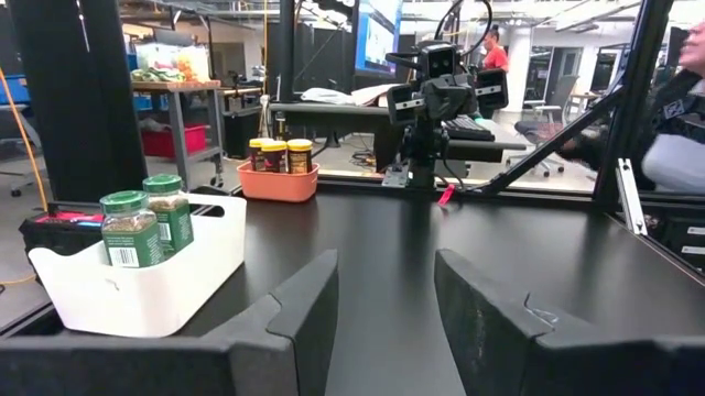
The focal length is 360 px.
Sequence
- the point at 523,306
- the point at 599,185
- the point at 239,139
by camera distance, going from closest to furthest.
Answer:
the point at 523,306
the point at 599,185
the point at 239,139

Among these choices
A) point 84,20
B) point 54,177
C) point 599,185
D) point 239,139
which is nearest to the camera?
point 599,185

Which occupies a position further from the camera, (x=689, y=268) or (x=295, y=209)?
(x=295, y=209)

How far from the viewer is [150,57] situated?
2.691 metres

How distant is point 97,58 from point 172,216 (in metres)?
2.561

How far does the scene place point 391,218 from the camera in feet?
2.081

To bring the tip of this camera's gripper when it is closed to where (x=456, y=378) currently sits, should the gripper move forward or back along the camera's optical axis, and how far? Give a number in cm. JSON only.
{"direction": "forward", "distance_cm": 19.1}

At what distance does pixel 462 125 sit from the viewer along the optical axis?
3.492ft

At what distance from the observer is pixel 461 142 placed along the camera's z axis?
1043 millimetres

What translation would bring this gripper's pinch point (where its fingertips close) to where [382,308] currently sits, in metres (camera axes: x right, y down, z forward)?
(0.020, 0.099, 0.283)

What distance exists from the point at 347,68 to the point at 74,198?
2.837 metres

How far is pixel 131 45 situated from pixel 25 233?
5.480 feet

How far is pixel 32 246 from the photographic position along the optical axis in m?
1.722

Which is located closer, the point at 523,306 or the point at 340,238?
the point at 523,306

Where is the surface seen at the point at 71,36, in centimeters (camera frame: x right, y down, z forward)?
(-188.3, -108.9, 233.9)

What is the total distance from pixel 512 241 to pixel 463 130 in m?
0.569

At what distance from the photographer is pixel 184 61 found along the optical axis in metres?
2.817

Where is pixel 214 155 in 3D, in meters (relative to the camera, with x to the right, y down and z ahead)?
(-1.385, -0.447, 3.490)

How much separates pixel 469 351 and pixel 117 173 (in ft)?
10.096

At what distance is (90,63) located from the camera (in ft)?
7.699

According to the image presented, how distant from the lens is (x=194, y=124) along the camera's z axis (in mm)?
3140

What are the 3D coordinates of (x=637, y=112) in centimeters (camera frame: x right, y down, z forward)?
(50.6, -15.9, 63.5)

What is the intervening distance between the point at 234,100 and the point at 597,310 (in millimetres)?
4684

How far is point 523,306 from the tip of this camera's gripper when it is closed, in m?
0.047

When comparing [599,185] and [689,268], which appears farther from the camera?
[599,185]

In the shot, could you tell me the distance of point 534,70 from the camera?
3.842 metres

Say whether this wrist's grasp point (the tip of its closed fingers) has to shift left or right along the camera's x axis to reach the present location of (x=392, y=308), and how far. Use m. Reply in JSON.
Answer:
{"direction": "right", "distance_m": 0.031}
